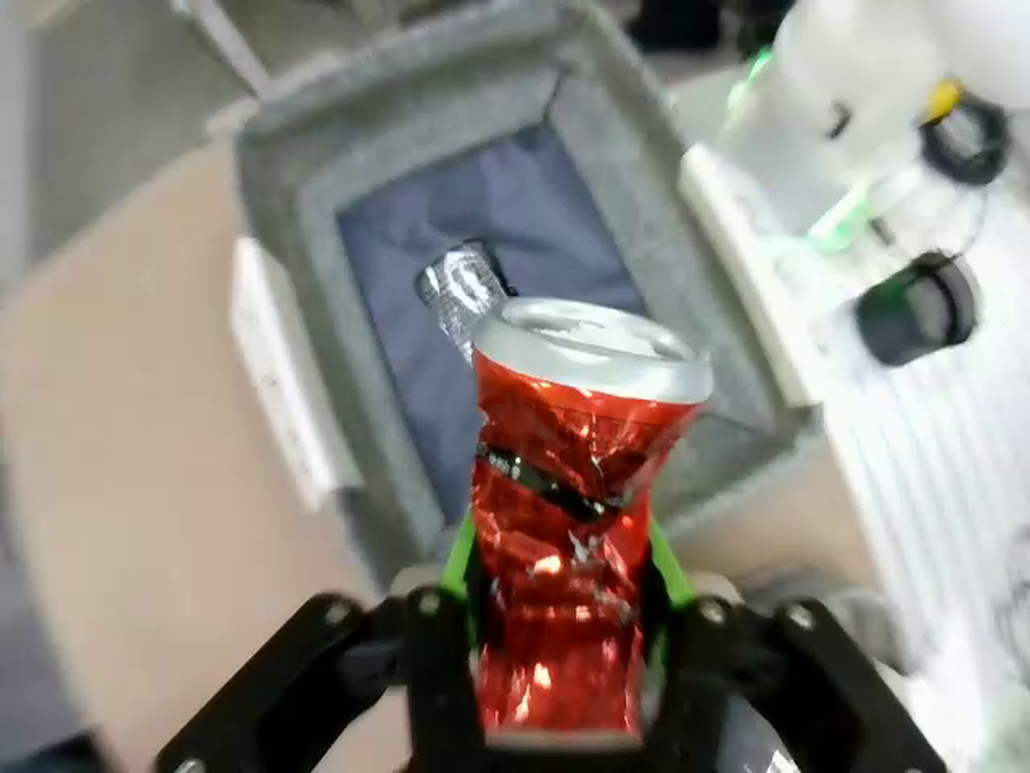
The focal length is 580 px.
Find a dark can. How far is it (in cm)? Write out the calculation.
Position in the image: (457, 289)
Edges: (438, 319), (502, 276)
Size in pixels = √((502 − 438)² + (319 − 276)²) = 77 px
Real size ≈ 4.5 cm
Distance from the camera = focal length × real size / size in pixels = 580 × 4.5 / 77 = 33.9 cm
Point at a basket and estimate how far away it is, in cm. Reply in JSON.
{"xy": [308, 179], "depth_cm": 34.6}
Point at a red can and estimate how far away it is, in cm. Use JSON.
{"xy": [568, 532], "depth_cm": 11.8}
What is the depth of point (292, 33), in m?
1.404
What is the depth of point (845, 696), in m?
0.078
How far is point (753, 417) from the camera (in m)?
0.307
